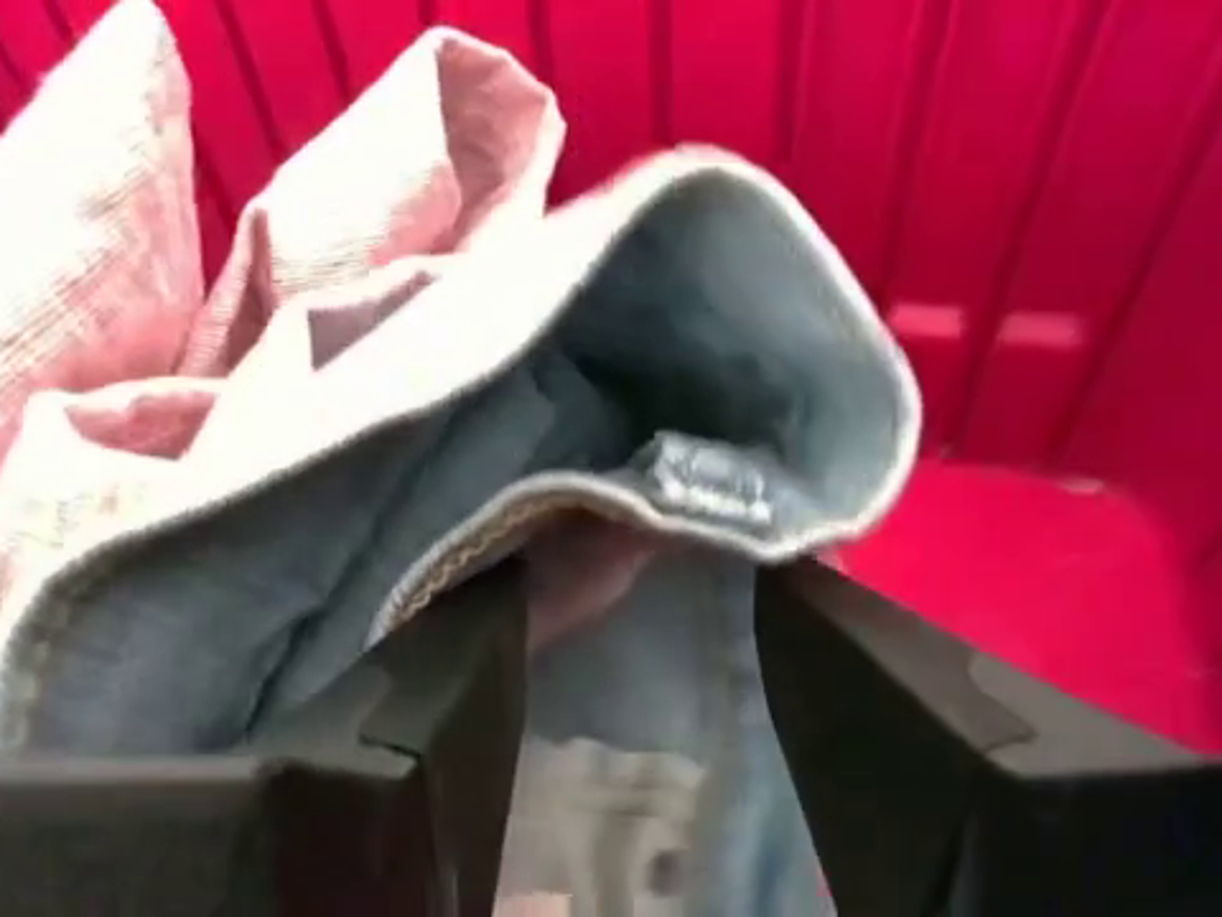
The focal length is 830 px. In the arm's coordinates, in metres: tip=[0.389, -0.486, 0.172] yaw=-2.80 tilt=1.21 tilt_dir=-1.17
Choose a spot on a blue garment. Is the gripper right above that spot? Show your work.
Blue garment: pixel (729, 332)
Where the gripper would land: (628, 598)
Error right in the image: about 0.016 m
Error up in the image: about 0.015 m
Image right, in the arm's axes = (cos(yaw), sin(yaw)) = (cos(-2.80), sin(-2.80)) = (-0.942, -0.335)
Image up, in the arm's axes = (-sin(yaw), cos(yaw)) = (0.335, -0.942)
Move = error right * image right + error up * image up = 0.016 * (-0.942, -0.335) + 0.015 * (0.335, -0.942) = (-0.010, -0.019) m
New position = tip + move = (0.389, -0.486) + (-0.010, -0.019) = (0.379, -0.505) m
Length of the move = sqrt((-0.010)^2 + (-0.019)^2) = 0.021 m
Lined up (within 0.02 m)? 0.021 >= 0.02, so no
